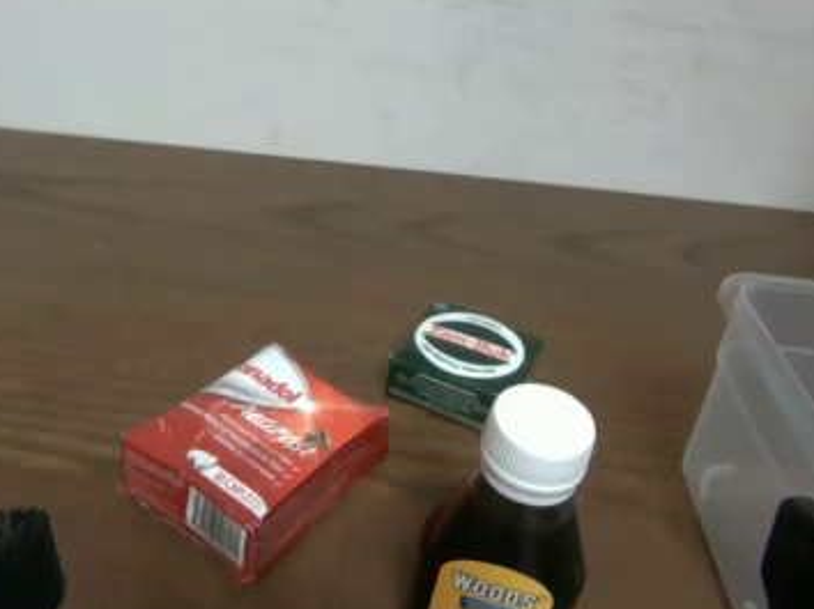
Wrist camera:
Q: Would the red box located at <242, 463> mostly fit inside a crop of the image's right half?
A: no
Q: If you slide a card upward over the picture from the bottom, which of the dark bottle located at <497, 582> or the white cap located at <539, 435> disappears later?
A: the white cap
